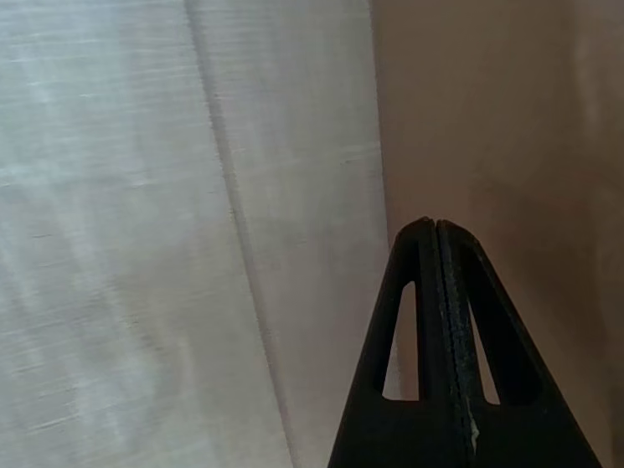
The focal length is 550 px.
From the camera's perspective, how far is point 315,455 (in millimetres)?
191

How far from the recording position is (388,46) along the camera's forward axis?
6.21 inches

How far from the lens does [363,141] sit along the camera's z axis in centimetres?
16.4

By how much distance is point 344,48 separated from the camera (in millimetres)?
152

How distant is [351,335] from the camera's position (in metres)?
0.183
